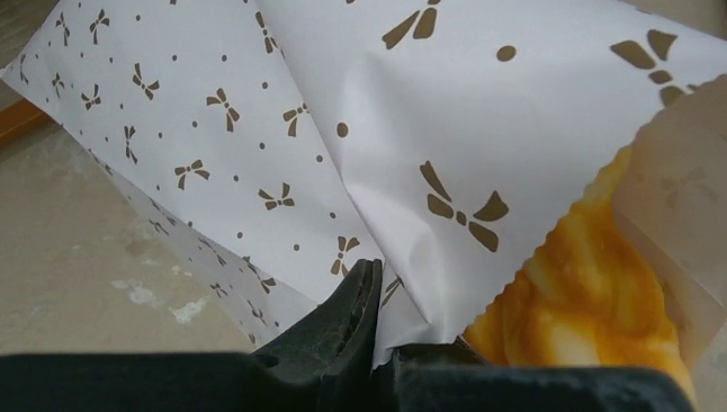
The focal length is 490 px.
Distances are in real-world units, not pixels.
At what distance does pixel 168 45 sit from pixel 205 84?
0.096ft

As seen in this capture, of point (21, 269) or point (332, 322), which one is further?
point (21, 269)

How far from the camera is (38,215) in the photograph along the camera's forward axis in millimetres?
385

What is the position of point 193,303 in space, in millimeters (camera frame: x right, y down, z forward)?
(-126, 72, 378)

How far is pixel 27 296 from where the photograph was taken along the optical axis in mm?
379

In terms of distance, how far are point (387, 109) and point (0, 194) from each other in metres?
0.387

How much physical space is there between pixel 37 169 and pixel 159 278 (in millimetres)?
126

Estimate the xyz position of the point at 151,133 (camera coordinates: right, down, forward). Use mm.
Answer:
(-97, -34, 232)

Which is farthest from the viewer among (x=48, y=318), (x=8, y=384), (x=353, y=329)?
(x=48, y=318)

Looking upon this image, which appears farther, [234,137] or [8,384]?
[234,137]

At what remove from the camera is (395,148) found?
11.6cm

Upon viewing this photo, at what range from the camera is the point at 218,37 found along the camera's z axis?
0.199 meters

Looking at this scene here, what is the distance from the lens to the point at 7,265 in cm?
38.2

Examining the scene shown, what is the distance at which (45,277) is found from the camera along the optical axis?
0.380m

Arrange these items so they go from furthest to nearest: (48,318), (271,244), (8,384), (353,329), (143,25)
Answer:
(48,318)
(143,25)
(271,244)
(353,329)
(8,384)

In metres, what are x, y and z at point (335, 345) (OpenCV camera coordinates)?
(-0.004, 0.023, 0.084)

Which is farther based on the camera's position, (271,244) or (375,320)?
(271,244)

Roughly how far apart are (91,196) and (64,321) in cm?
9.3

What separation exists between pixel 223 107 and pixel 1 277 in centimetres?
29.0

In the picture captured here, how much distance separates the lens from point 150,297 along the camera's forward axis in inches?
14.89

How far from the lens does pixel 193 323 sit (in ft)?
1.235

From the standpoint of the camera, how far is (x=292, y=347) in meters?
0.082

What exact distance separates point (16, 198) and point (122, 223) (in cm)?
8.0
